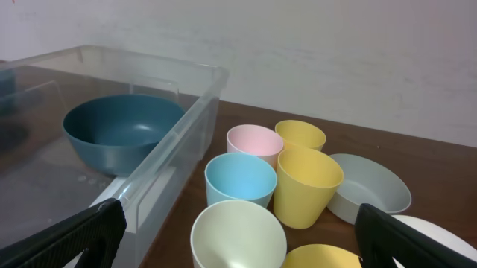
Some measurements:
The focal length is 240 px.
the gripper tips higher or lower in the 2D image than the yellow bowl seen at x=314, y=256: higher
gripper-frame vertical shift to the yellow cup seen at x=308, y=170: down: 10.8 centimeters
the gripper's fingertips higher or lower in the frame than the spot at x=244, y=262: higher
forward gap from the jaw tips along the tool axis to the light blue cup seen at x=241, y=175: 17.6 centimeters
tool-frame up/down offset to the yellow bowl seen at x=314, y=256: down: 13.2 centimeters
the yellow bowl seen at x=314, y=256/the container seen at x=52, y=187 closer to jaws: the yellow bowl
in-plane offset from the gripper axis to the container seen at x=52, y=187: left: 23.9 centimeters, then down: 12.2 centimeters
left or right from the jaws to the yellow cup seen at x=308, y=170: right
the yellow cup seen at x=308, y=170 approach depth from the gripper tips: 20.1 centimeters
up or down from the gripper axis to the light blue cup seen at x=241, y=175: down
